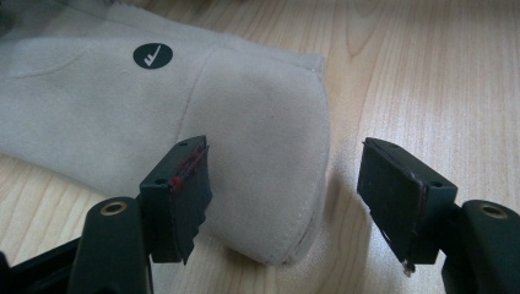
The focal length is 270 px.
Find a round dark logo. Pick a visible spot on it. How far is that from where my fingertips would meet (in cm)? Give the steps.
Where the fingertips would meet: at (282, 164), depth ≈ 11.4 cm
Round dark logo: at (153, 53), depth ≈ 11.4 cm
Forward = object depth − fingertip depth = 11.4 − 11.4 = 0.0 cm
Right of the fingertips ≈ -5.5 cm
Down from the fingertips ≈ -4.8 cm
Distance = √(forward² + right² + down²) = √(0.0² + (-5.5)² + (-4.8)²) = 7.3 cm
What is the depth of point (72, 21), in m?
0.155
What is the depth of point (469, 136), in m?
0.116
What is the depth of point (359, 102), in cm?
12.7
